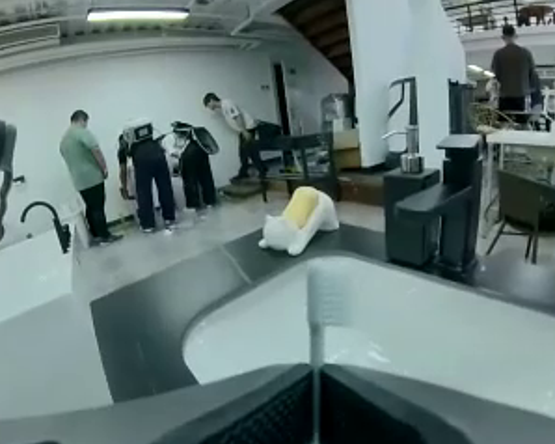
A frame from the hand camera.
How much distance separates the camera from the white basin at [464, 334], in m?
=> 0.23 m
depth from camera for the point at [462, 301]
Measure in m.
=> 0.27 m
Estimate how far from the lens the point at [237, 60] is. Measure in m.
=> 4.37 m
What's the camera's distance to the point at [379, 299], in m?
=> 0.32 m
